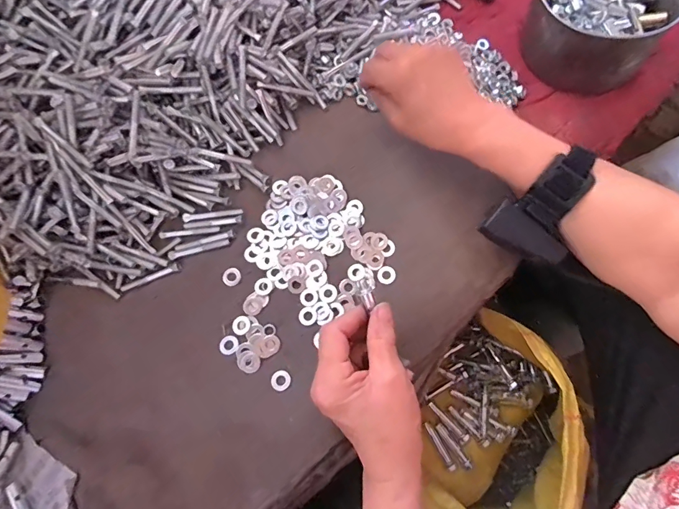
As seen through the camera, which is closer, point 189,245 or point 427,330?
point 427,330

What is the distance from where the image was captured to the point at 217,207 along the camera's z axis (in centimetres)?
42.3

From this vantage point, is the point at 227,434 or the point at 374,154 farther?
the point at 374,154

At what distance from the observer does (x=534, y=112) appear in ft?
1.376

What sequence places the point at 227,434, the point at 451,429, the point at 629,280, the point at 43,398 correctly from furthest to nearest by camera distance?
the point at 451,429
the point at 43,398
the point at 227,434
the point at 629,280

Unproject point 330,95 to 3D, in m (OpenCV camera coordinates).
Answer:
(-0.008, -0.171, 0.447)

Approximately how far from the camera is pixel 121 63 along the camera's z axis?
1.315ft

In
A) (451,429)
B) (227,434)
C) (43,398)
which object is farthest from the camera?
(451,429)

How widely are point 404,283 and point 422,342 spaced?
5.6 cm

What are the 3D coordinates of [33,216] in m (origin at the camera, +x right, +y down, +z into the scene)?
(-0.270, -0.034, 0.400)

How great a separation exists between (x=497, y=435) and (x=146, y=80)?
1.694 ft

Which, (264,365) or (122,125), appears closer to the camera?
(264,365)

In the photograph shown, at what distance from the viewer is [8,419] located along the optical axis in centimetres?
39.2

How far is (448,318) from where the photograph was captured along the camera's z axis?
0.369 meters

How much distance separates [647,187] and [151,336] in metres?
0.437

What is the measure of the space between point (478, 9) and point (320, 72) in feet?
0.671

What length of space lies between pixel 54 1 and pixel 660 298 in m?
0.585

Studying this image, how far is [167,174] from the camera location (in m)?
0.430

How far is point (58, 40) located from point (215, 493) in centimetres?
43.2

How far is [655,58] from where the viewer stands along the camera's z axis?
414 mm

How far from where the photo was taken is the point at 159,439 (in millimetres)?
364

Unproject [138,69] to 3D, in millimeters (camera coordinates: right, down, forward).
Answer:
(-187, -174, 411)

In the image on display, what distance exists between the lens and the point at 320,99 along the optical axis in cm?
44.5
